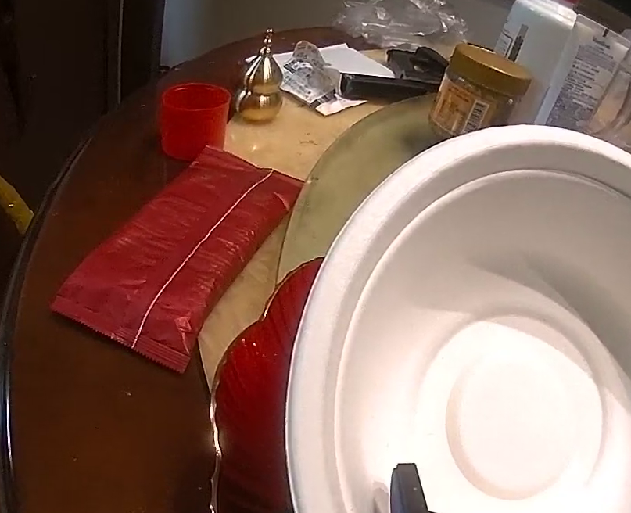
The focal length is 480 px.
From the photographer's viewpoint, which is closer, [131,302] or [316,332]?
[316,332]

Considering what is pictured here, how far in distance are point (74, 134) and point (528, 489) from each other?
1.41m

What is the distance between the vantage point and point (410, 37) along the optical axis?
62.6 centimetres

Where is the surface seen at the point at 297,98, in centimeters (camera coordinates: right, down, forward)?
(-2.0, -15.9, 46.4)

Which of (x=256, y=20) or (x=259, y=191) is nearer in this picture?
(x=259, y=191)

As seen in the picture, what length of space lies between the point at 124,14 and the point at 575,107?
1.48 m

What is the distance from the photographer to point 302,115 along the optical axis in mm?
443

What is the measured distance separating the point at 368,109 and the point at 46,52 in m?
0.96

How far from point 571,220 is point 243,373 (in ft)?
0.36

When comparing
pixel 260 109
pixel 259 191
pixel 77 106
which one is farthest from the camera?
pixel 77 106

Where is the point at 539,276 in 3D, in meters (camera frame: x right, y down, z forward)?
(0.073, 0.004, 0.146)

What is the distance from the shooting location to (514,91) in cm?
35.3

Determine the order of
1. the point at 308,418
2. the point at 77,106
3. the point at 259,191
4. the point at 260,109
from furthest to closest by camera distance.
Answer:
the point at 77,106
the point at 260,109
the point at 259,191
the point at 308,418

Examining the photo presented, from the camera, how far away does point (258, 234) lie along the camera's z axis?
0.29 meters

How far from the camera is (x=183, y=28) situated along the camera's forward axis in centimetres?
165.4

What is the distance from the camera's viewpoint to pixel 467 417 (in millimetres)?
136

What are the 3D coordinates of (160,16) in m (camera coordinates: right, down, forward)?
(-0.523, -0.828, 1.431)

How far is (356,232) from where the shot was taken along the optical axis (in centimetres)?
10.8

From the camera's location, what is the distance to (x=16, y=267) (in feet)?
0.85

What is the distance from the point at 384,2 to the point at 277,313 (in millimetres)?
597

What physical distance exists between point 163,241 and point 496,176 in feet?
0.63

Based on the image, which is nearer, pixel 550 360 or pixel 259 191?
pixel 550 360

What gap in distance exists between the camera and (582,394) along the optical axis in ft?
0.46
